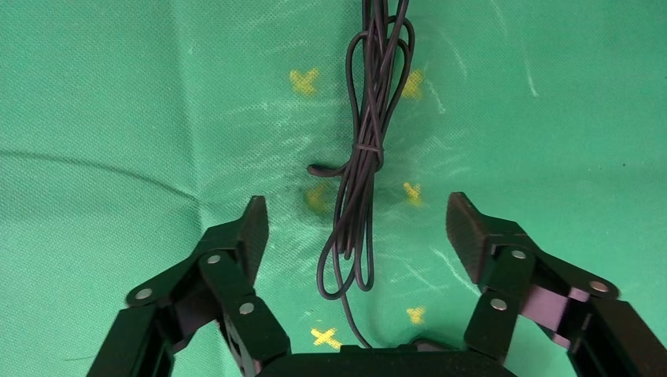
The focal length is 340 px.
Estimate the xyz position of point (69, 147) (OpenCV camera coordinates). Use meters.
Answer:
(-0.120, -0.020, 0.154)

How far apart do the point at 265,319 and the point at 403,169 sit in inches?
4.88

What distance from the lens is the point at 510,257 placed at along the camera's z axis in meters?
0.106

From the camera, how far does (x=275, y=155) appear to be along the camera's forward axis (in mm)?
171

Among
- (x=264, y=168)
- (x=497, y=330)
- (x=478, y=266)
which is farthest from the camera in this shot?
(x=264, y=168)

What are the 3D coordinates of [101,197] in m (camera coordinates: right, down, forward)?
(-0.111, 0.002, 0.161)

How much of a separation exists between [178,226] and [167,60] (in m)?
0.078

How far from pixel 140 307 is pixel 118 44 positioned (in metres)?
0.120

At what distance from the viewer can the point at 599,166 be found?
0.688 ft

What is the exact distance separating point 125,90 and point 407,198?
14.8cm

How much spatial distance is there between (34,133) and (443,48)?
19.5cm

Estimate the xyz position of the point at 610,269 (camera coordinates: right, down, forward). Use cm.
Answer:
(18.7, 5.2, 23.1)

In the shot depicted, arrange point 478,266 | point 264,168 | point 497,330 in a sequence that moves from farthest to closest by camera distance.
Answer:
point 264,168
point 478,266
point 497,330

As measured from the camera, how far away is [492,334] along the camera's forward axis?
0.078 metres

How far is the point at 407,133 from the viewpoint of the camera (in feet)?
0.596

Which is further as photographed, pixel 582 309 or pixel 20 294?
pixel 20 294

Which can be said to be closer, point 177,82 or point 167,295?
point 167,295

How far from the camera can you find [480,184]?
197mm

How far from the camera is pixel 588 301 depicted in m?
0.091

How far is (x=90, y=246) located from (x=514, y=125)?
0.231 metres

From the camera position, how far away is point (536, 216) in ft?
0.688

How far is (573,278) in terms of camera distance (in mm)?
99
